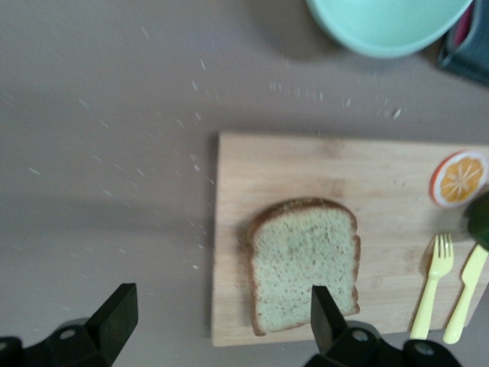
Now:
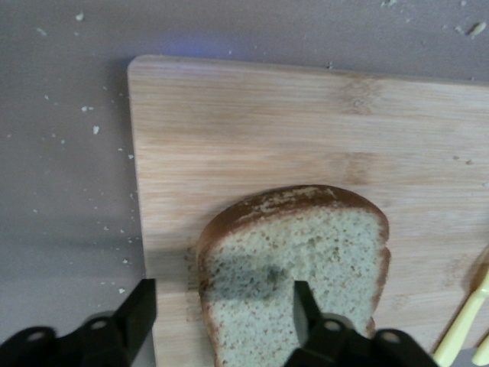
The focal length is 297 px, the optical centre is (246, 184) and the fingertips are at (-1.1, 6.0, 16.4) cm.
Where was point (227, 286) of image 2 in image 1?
[264, 255]
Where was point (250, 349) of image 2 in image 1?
[276, 305]
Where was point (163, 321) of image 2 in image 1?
[221, 286]
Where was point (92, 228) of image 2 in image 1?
[184, 224]
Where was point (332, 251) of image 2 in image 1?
[324, 235]
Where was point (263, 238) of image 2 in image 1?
[284, 225]
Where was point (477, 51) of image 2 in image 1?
[398, 124]
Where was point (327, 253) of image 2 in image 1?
[321, 236]
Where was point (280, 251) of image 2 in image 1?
[294, 235]
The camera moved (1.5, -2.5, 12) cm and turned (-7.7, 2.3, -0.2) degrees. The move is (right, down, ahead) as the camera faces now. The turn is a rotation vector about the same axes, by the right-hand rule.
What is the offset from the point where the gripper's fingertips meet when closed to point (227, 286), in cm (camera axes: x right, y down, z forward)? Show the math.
Match in image 1: (264, 255)
Lens distortion: small
Without the rotation = (264, 255) rotated by (7.7, -2.3, 0.2) degrees = (252, 214)
Parallax in y = 214 - 286 = -72 px
Pixels from centre = 214 - 184 = 30 px
Depth = (focal length * move down - pixels from centre * move ahead) / parallax = (297 * (-2.5) - 30 * 12) / (-72) = (-742.5 - 360) / (-72) = -1102.5 / (-72) = 15.3 cm
Right of the camera = (x - centre x) * depth / focal length = (227 - 246) * 15.3 / 297 = -1.0 cm
Down from the camera = (y - centre y) * depth / focal length = (286 - 184) * 15.3 / 297 = 5.3 cm
Offset = (right, down, depth) - fingertips = (-1.0, 5.3, 15.3) - (-1.1, 6.0, 16.4) = (0.1, -0.7, -1.1) cm
If I closed now, would that point be between the fingertips? yes
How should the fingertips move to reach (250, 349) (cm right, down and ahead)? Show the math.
Match in image 1: (276, 305)
Lens distortion: small
Without the rotation = (276, 305) rotated by (7.7, -2.3, 0.2) degrees = (263, 260)
Parallax in y = 260 - 349 = -89 px
Pixels from centre = 260 - 184 = 76 px
Depth = (focal length * move down - pixels from centre * move ahead) / parallax = (297 * (-2.5) - 76 * 12) / (-89) = (-742.5 - 912) / (-89) = -1654.5 / (-89) = 18.6 cm
Right of the camera = (x - centre x) * depth / focal length = (250 - 246) * 18.6 / 297 = 0.3 cm
Down from the camera = (y - centre y) * depth / focal length = (349 - 184) * 18.6 / 297 = 10.3 cm
Offset = (right, down, depth) - fingertips = (0.3, 10.3, 18.6) - (-1.1, 6.0, 16.4) = (1.4, 4.3, 2.2) cm
If I closed now, would that point be between the fingertips? no
